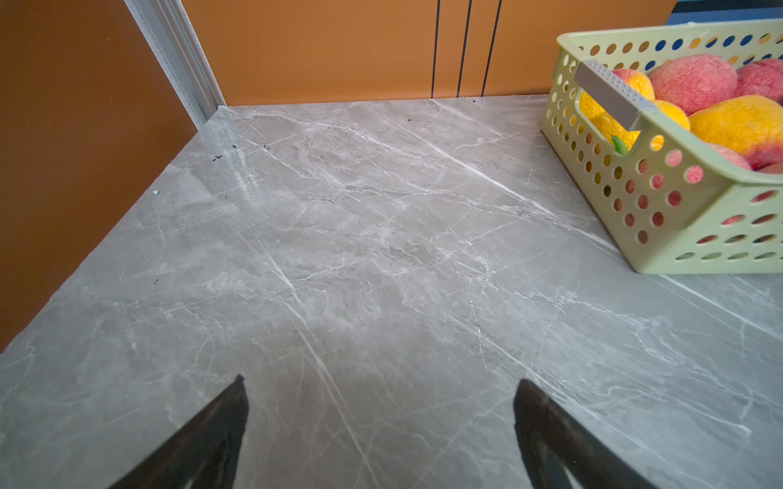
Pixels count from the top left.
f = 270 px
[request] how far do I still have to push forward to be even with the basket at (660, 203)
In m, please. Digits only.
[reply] 0.092
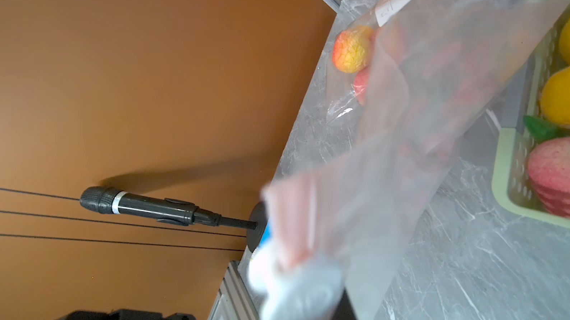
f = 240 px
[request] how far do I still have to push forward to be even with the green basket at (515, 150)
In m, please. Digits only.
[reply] 0.117
